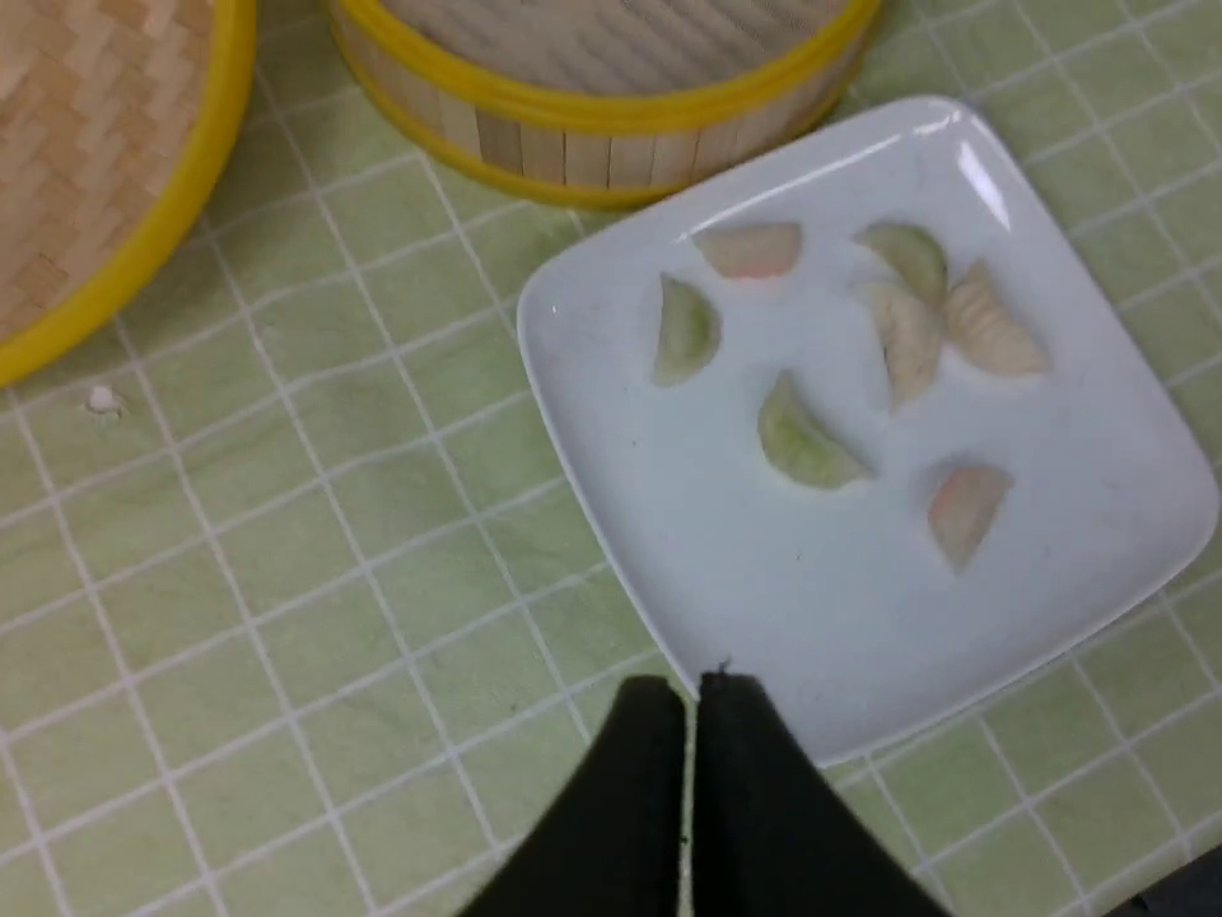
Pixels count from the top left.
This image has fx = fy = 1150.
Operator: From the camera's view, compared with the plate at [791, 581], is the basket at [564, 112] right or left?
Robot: left
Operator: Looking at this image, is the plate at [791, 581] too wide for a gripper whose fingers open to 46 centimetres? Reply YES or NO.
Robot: NO
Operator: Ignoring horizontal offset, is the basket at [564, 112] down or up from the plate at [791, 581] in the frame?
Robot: up
